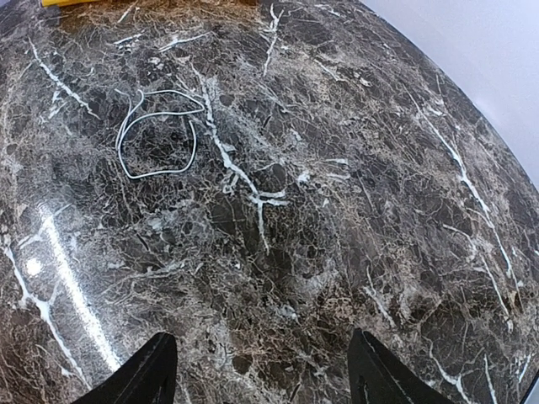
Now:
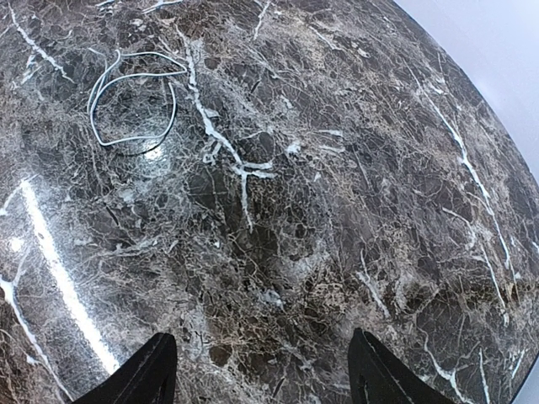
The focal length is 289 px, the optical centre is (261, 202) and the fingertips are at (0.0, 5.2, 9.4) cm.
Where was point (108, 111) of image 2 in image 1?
[134, 146]
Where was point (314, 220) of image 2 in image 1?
[324, 241]
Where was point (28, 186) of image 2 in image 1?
[61, 214]
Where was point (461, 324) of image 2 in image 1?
[464, 332]
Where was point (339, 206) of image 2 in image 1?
[346, 228]
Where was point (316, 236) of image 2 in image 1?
[326, 256]
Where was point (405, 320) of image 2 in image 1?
[410, 329]
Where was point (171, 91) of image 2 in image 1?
[191, 127]
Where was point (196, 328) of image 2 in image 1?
[220, 340]
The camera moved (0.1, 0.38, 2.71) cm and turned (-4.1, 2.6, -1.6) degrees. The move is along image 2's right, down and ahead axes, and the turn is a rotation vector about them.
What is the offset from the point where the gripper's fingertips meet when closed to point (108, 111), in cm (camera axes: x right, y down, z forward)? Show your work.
Same point in image 1: (134, 146)
Lens distortion: too large to triangulate
Depth by eye ~ 21.9 cm
Right of the camera ~ -13.4 cm
Down from the camera ~ -8.0 cm
From the fingertips = (right, down, depth) - fingertips = (-13.4, -8.0, 21.9) - (0.0, 5.2, 9.4) = (-13.4, -13.2, 12.5) cm
Between the fingers? no
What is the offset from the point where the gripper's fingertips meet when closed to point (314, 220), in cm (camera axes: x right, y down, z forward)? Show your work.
Same point in image 1: (324, 241)
Lens distortion: small
Without the rotation = (324, 241) rotated by (4.1, -2.6, 1.6) degrees = (309, 221)
Parallax in x = 309 - 314 = -5 px, too small to triangulate
Depth by eye ~ 22.0 cm
Right of the camera = (x - centre x) * depth / focal length = (314 - 261) * 22.0 / 289 = 4.0 cm
Down from the camera = (y - centre y) * depth / focal length = (220 - 202) * 22.0 / 289 = 1.4 cm
From the fingertips = (right, down, depth) - fingertips = (4.0, 1.4, 22.0) - (0.0, 5.2, 9.4) = (4.0, -3.8, 12.6) cm
Between the fingers? no
